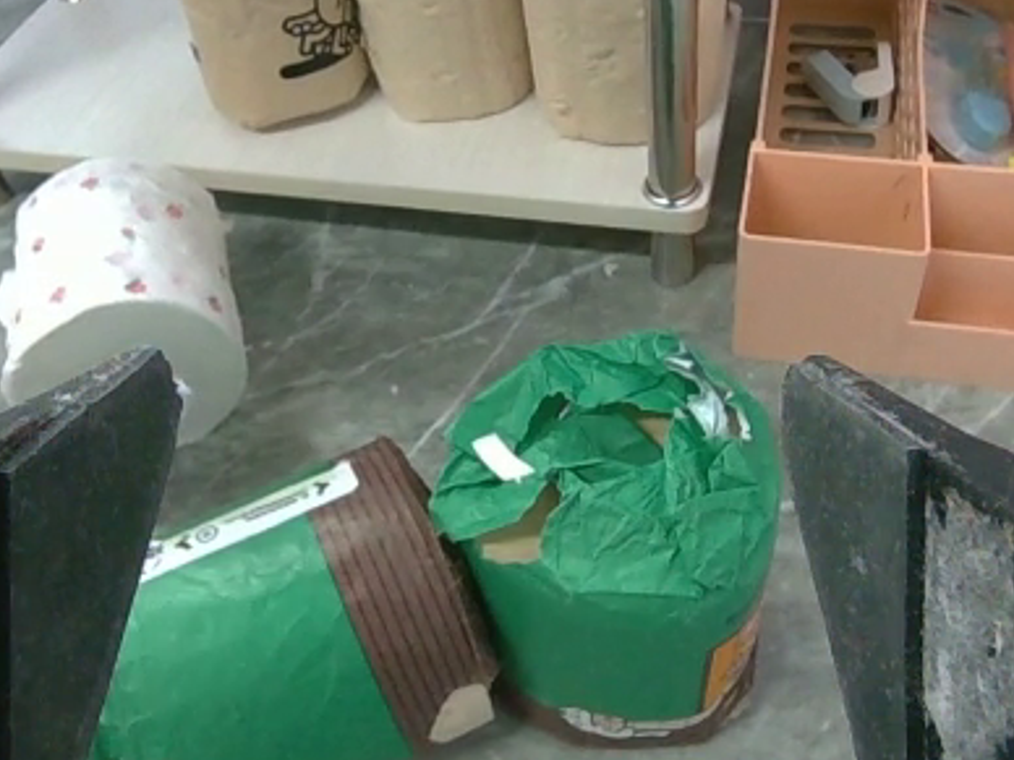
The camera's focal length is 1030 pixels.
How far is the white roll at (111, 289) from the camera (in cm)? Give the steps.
True size ~ 11.3 cm
Opposite edges: (15, 266), (238, 321)
Apparent size = sqrt((238 - 15)**2 + (321 - 266)**2) = 230 px
Depth = focal length * true size / apparent size = 1030 * 11.3 / 230 = 50.6 cm
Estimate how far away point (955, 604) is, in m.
0.10
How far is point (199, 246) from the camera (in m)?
0.52
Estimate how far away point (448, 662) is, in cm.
35.5
